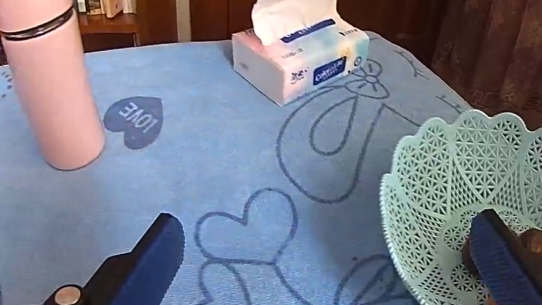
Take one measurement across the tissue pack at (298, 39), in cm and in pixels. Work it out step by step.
Physical size ≈ 13.1 cm
Endpoints: (234, 66), (343, 21)
Size in pixels = √((343 - 234)² + (66 - 21)²) = 118 px
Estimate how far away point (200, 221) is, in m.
0.25
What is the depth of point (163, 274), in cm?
9.2
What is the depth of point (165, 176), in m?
0.28
